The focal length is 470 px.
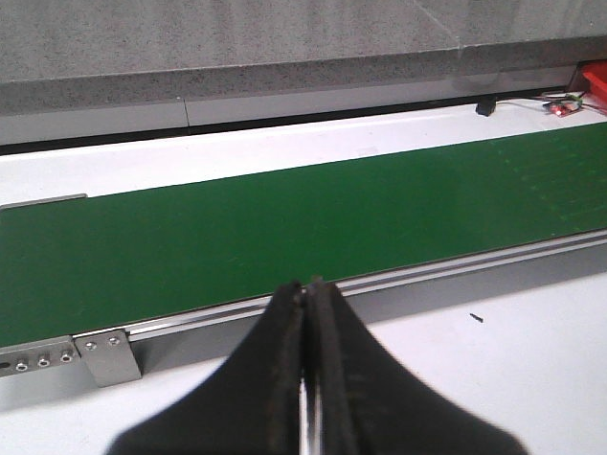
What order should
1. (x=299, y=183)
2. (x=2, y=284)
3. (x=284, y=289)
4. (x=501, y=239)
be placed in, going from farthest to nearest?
(x=299, y=183) → (x=501, y=239) → (x=2, y=284) → (x=284, y=289)

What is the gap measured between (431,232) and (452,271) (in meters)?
0.04

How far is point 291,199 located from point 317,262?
0.266 feet

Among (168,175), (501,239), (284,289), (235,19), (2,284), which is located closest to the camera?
(284,289)

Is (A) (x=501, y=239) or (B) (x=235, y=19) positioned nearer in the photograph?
(A) (x=501, y=239)

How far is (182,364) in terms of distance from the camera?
0.39 metres

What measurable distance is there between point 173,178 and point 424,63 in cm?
36.3

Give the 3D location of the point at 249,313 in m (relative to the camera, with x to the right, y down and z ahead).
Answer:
(-0.042, 0.067, 0.368)

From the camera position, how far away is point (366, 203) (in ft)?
1.44

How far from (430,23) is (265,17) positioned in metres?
0.24

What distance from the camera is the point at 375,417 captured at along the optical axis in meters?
0.07

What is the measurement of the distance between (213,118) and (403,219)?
0.33m

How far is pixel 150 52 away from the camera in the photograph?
583 mm

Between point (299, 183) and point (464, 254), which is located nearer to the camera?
point (464, 254)

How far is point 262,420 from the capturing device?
63 millimetres

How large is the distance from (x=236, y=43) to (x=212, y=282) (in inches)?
14.69

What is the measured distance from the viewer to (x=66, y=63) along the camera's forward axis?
55.5 cm

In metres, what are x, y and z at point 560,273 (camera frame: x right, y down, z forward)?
(0.256, 0.045, 0.472)

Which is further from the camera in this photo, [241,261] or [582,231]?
[582,231]

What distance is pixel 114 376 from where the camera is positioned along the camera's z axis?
37.3 cm

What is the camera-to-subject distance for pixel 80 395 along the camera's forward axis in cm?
37.4

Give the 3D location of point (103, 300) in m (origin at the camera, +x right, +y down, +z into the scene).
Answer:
(-0.149, 0.054, 0.355)

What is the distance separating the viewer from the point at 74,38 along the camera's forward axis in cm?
60.3
